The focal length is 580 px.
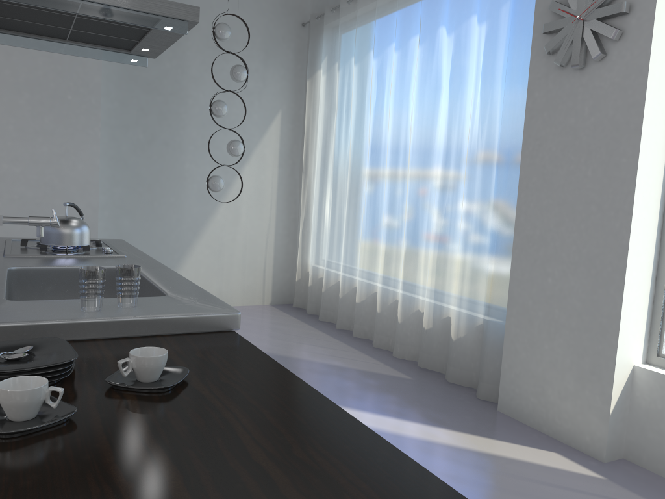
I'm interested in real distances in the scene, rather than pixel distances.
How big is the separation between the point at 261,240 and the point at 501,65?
132 inches

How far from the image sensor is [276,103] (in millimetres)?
6202

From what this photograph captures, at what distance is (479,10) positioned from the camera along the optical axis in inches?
150

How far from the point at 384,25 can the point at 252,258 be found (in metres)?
2.77

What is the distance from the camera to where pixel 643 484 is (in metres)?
2.73

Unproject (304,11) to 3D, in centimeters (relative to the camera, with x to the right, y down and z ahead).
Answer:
(-31, -258, 623)

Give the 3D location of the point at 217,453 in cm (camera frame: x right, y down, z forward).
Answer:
(-18, 32, 92)

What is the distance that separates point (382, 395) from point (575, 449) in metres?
1.18

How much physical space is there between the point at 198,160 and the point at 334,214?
5.03 feet

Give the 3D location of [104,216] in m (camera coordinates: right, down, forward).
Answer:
(-2.18, -0.31, 5.50)

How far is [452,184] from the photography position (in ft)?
13.4

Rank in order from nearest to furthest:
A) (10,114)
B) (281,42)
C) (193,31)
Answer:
(10,114)
(193,31)
(281,42)

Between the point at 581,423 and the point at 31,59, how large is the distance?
4463 mm

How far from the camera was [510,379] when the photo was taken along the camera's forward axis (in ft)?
11.5

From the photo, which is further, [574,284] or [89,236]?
[574,284]

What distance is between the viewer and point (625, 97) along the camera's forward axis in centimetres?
285

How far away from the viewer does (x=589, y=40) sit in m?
2.98

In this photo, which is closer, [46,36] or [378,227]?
[46,36]

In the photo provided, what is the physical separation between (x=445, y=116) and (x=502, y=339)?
5.26 feet

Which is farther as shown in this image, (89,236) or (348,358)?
(348,358)

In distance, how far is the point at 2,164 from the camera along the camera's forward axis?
4.31m

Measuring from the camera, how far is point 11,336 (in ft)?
4.69

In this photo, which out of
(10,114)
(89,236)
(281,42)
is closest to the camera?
(89,236)
